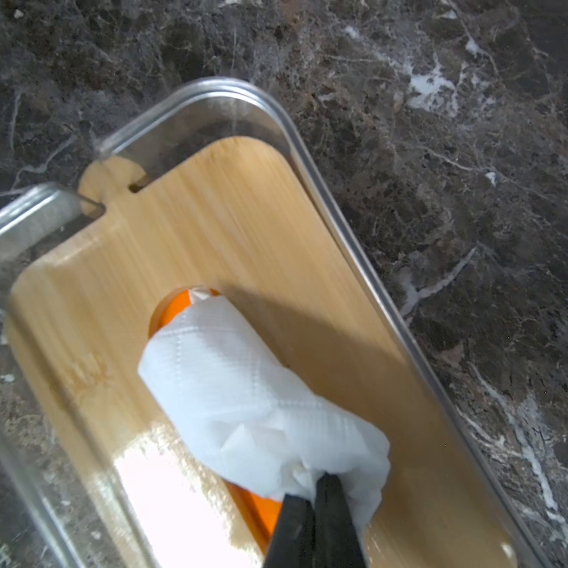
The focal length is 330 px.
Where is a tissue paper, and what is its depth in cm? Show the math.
Pixel: (266, 432)
Edges: (157, 332), (372, 516)
Size in pixels = √((372 - 157)² + (516 - 332)²) = 283 px
Actual size ≈ 7.4 cm
Distance = focal length × actual size / size in pixels = 330 × 7.4 / 283 = 8.6 cm
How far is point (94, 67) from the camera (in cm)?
20.2
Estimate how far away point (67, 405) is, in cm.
10.9
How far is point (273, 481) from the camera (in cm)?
8.6
